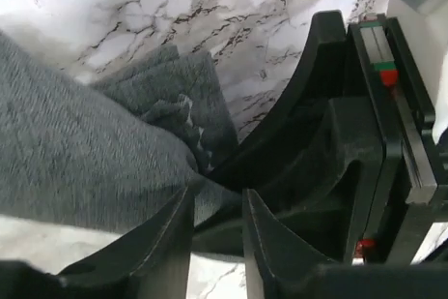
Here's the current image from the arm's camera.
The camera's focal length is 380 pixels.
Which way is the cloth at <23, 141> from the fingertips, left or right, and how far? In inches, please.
left by 2.7in
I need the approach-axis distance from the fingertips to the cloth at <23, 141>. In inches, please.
about 0.3in
